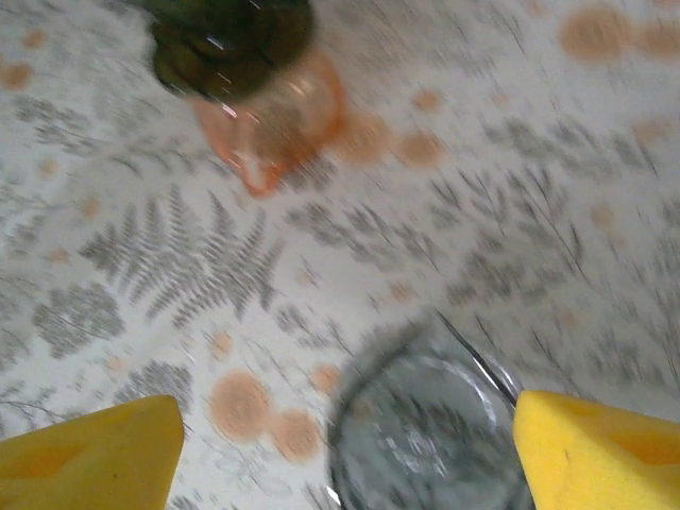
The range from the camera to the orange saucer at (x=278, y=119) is 264 millimetres.
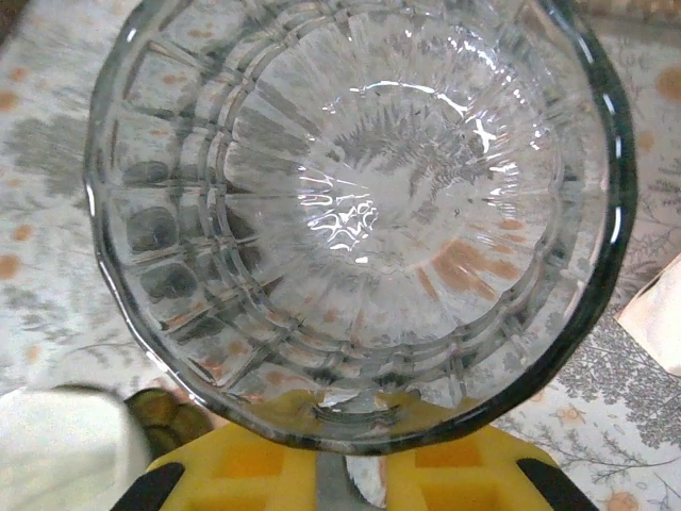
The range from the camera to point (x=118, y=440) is 195 millimetres.
